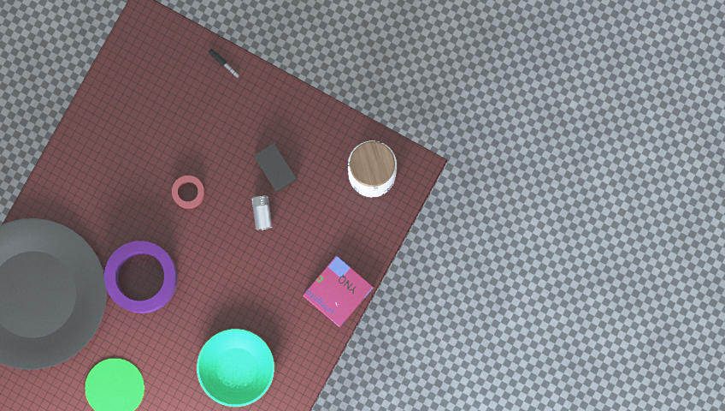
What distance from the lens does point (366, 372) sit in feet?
14.22

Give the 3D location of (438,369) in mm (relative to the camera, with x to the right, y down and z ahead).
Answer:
(137, 297, 4335)

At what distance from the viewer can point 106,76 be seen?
3769 mm

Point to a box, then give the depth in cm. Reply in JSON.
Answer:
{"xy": [338, 291], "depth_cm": 371.2}

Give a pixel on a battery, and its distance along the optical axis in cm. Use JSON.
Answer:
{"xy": [262, 212], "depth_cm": 372.3}

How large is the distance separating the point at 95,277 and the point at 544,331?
3.198 feet

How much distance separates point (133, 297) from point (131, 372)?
0.381 feet

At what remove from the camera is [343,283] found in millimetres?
3713

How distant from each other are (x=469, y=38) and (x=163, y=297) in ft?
3.19

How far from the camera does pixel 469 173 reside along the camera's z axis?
436.6 centimetres

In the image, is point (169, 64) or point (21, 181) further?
point (21, 181)

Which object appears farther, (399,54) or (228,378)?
(399,54)

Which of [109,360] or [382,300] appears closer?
[109,360]

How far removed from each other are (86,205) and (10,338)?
238mm

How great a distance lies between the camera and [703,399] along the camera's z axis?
432.9 cm

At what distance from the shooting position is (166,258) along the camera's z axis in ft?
12.12

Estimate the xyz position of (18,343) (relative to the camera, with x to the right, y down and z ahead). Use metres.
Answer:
(-0.536, 0.215, 3.725)

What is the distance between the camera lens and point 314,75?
4.38 meters

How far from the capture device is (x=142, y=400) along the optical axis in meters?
3.72
